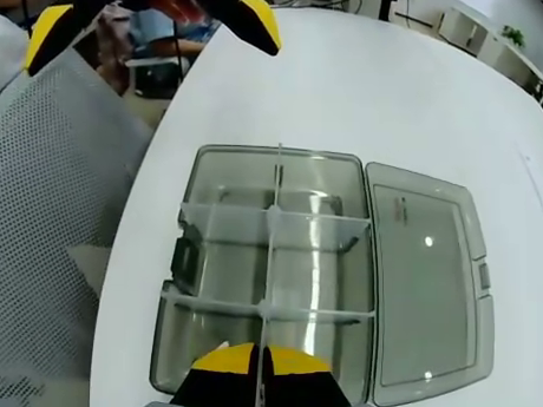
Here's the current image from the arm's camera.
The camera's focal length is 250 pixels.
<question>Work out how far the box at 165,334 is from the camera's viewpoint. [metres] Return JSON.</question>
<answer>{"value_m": 0.111}</answer>
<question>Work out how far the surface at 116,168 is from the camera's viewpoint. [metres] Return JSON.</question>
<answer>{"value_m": 0.213}</answer>
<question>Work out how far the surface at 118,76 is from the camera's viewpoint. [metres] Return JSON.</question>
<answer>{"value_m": 0.796}</answer>
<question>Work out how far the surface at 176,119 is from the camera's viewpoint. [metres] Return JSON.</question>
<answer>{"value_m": 0.258}</answer>
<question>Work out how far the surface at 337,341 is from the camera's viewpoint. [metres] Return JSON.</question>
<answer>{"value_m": 0.144}</answer>
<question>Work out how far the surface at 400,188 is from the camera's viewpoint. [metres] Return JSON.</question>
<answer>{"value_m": 0.177}</answer>
